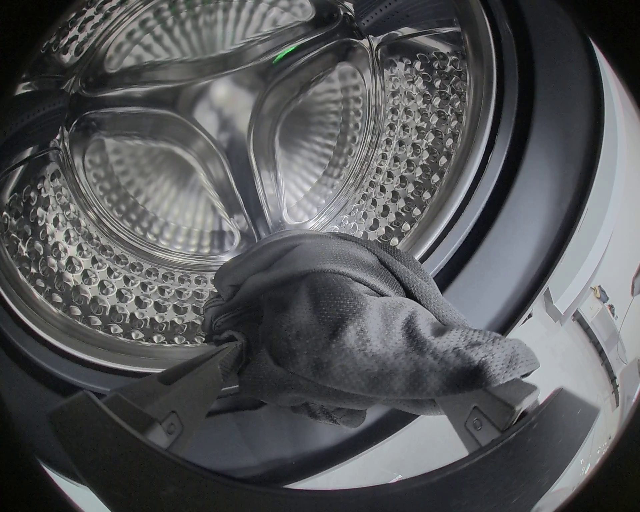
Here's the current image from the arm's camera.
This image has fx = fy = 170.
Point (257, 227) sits 29 cm from the camera.
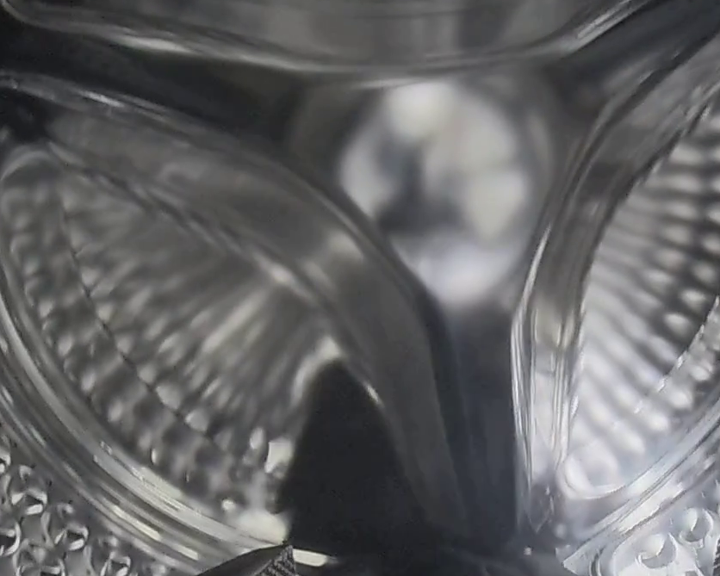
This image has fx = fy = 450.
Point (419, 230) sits 18 cm from the camera.
